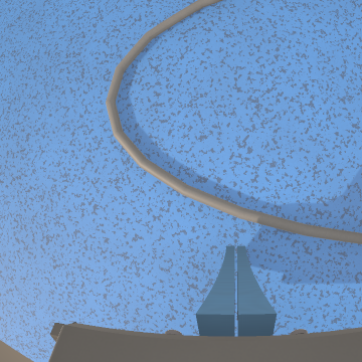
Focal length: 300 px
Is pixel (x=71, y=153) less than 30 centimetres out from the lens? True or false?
True

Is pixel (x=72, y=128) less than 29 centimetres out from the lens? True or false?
True

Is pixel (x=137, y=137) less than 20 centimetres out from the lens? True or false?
True

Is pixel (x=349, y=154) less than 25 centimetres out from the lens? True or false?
True

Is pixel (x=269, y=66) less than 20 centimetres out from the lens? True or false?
True

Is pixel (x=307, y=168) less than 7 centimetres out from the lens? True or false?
False

